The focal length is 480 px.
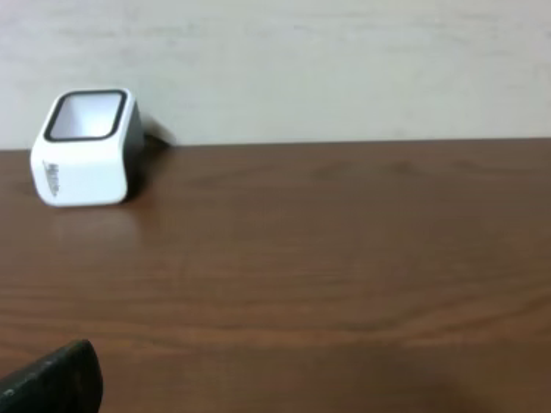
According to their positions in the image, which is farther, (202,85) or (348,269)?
(202,85)

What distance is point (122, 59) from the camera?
1.897 ft

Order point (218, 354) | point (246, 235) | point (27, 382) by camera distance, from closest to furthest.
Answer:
1. point (27, 382)
2. point (218, 354)
3. point (246, 235)

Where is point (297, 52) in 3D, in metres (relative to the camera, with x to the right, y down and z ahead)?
(0.028, -0.180, 0.559)

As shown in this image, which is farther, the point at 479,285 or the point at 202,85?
the point at 202,85

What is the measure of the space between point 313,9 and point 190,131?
214 mm

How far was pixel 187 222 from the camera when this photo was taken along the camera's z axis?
485mm

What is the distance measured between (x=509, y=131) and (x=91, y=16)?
520 millimetres

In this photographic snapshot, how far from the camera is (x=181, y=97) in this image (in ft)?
1.962

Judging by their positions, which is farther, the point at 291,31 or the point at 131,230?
the point at 291,31

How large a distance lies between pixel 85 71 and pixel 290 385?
0.457 m

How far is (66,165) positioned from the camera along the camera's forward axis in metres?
0.491

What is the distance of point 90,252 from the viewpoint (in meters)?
0.456

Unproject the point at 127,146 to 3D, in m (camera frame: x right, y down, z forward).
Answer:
(-0.150, -0.062, 0.513)

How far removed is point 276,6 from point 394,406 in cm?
43.3

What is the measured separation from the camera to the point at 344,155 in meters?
0.597

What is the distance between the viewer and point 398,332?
0.329m

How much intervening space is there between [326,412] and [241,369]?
0.215 ft

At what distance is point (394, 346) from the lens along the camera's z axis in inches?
12.58

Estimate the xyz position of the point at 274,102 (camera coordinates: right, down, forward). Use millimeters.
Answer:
(0, -128, 593)

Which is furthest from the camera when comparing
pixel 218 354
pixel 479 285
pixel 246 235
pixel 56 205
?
pixel 56 205

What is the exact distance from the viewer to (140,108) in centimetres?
60.9

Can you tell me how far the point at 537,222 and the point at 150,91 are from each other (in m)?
0.458
